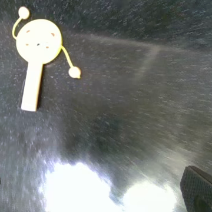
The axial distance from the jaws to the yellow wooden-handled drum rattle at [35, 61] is 12.0 cm.
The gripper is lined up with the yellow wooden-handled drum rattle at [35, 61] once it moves 5.8 cm to the left and 2.3 cm up.
